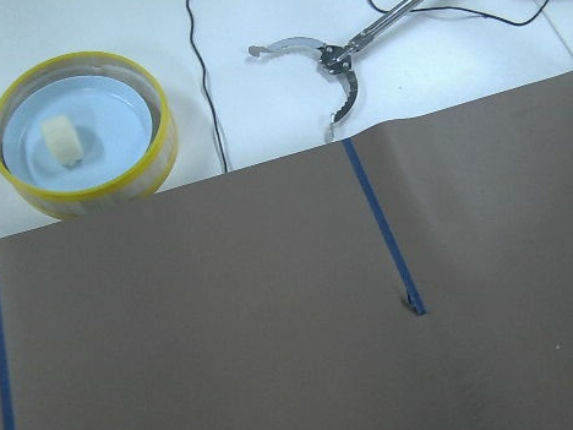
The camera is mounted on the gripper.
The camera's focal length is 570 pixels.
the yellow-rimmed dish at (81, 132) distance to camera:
64 centimeters
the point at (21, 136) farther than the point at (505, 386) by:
13 centimeters
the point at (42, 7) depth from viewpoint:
77 centimeters
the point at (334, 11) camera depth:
77 centimeters
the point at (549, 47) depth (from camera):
73 centimeters
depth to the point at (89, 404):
51 centimeters
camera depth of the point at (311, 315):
55 centimeters
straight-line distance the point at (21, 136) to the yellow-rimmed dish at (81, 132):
6 centimeters
